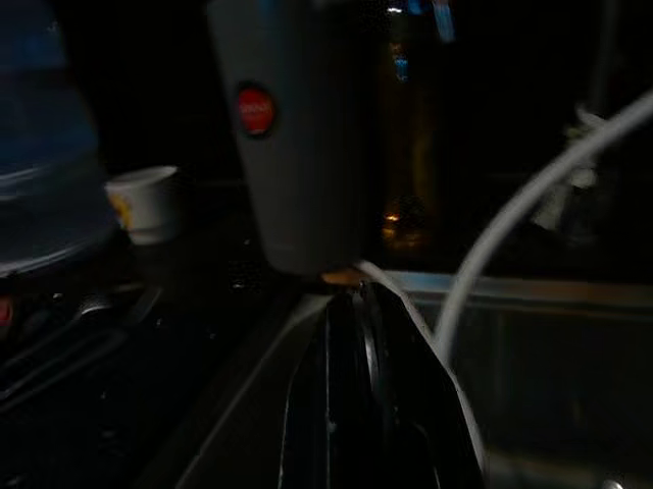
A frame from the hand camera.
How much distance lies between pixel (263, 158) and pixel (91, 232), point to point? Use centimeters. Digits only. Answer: 30.7
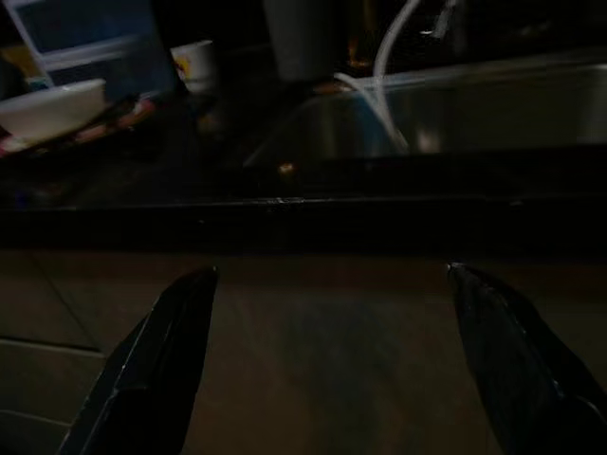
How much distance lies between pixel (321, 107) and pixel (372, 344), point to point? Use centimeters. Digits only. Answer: 44.2
